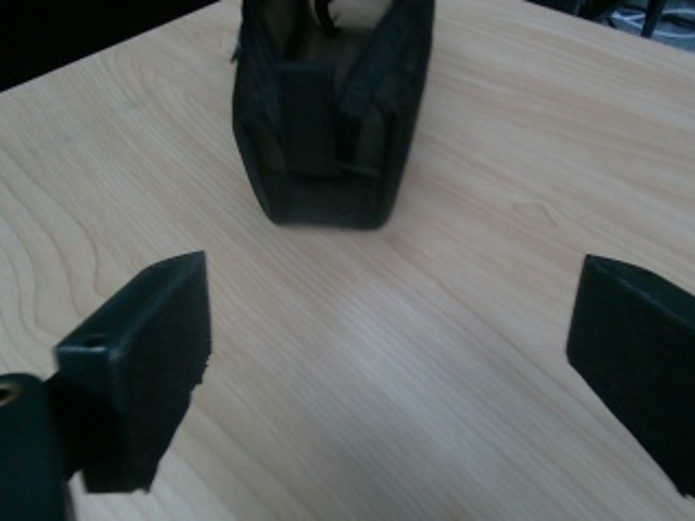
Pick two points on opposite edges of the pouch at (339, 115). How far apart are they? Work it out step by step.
Actual size ≈ 7.1 cm
Edges: (233, 115), (418, 115)
Size in pixels = 418 − 233 = 185 px
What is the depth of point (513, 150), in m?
0.25
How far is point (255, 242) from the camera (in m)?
0.21
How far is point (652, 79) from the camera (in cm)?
28.3
